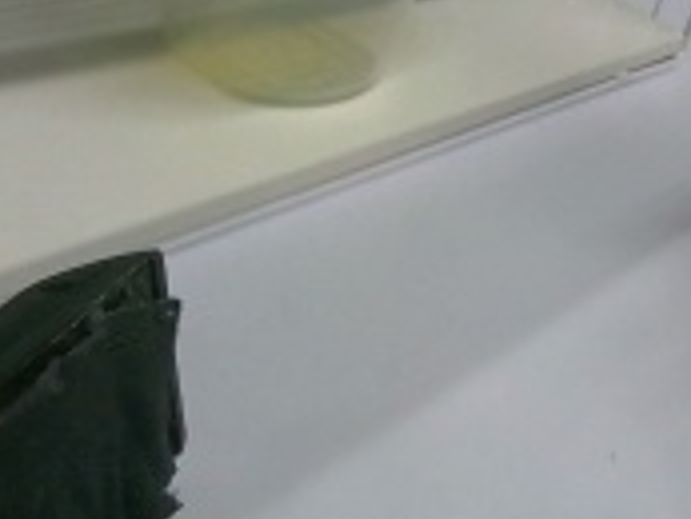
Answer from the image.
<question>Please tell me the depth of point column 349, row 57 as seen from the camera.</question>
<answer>295 mm</answer>
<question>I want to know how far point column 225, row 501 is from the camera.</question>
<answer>199 mm</answer>
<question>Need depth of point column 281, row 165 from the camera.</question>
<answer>277 mm</answer>
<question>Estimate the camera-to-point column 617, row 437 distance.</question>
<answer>224 mm</answer>
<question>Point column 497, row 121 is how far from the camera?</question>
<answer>337 mm</answer>
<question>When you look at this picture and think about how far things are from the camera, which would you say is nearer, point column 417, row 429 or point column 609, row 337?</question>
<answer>point column 417, row 429</answer>
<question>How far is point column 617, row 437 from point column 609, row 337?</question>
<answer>39 mm</answer>
